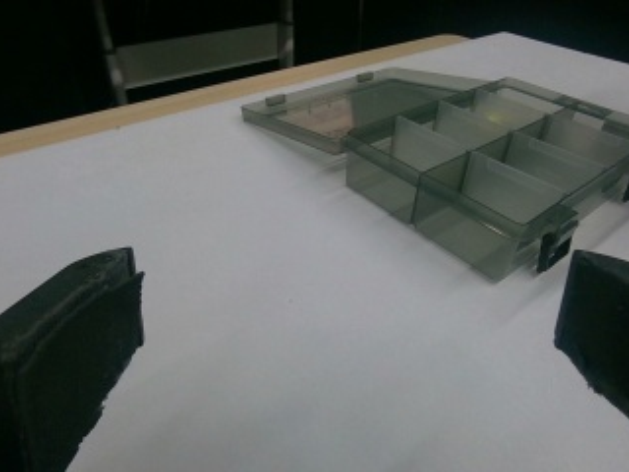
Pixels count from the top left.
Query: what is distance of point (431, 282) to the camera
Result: approximately 24.0 cm
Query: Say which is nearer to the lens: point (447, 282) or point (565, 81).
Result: point (447, 282)
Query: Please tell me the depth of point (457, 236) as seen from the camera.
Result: approximately 24.9 cm
